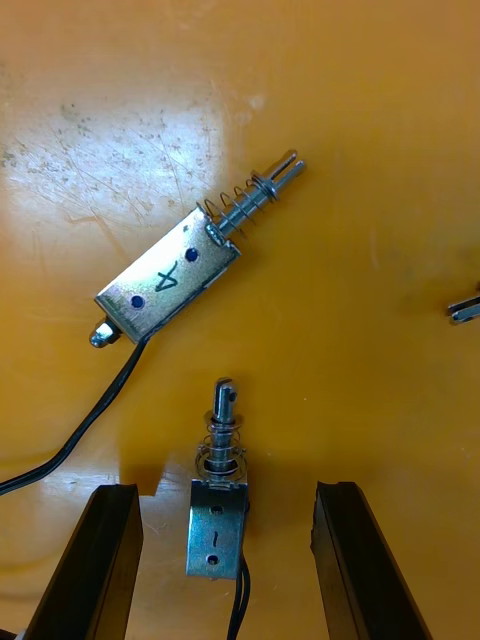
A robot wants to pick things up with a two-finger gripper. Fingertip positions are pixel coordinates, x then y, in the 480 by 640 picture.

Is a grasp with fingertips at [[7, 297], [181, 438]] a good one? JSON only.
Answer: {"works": false, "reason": "slips"}

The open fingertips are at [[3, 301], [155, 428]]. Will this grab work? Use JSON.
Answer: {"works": false, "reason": "slips"}

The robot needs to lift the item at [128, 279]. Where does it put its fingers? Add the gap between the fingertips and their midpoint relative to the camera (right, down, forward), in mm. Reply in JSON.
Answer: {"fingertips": [[95, 231], [225, 339]], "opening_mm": 40, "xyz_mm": [-16, -6, 94]}

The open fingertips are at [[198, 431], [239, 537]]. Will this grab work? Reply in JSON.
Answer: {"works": false, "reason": "too_narrow"}

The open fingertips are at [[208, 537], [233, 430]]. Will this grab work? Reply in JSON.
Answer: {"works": false, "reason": "too_narrow"}

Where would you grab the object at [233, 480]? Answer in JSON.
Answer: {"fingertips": [[151, 459], [289, 468]]}

